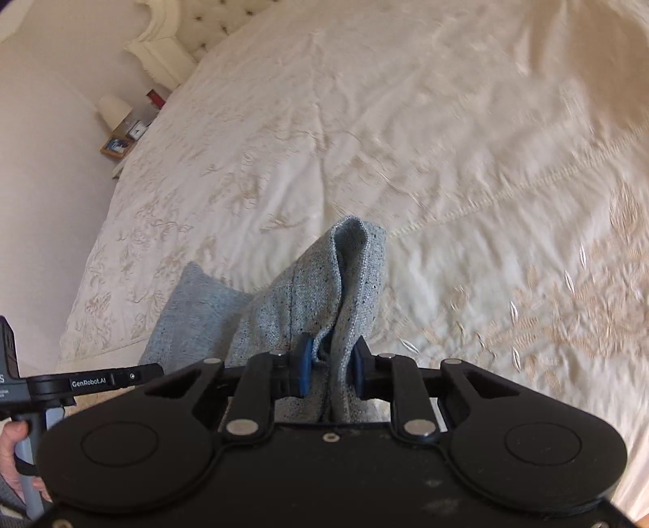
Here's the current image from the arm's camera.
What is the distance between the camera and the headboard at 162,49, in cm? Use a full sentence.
From where the picture was taken, the headboard at 162,49 is about 129.3 cm away.

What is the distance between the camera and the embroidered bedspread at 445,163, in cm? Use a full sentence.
From where the picture was taken, the embroidered bedspread at 445,163 is about 31.2 cm away.

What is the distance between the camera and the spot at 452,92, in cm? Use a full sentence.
From where the picture was taken, the spot at 452,92 is about 36.1 cm away.

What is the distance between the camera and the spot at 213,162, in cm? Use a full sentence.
From where the picture was taken, the spot at 213,162 is about 56.7 cm away.

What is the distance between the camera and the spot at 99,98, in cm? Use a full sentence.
From where the picture was taken, the spot at 99,98 is about 145.1 cm away.

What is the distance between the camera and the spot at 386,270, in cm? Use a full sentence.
From where the picture was taken, the spot at 386,270 is about 28.5 cm away.

